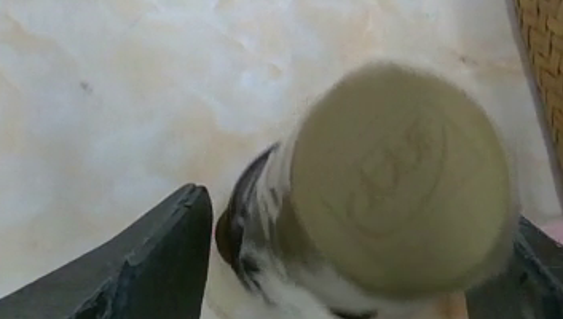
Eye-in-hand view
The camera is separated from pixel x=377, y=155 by 3.3 inches.
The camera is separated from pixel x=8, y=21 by 9.2 inches.
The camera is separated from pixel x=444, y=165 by 3.2 inches.
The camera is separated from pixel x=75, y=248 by 8.8 inches.
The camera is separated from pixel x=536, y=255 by 4.0 inches.
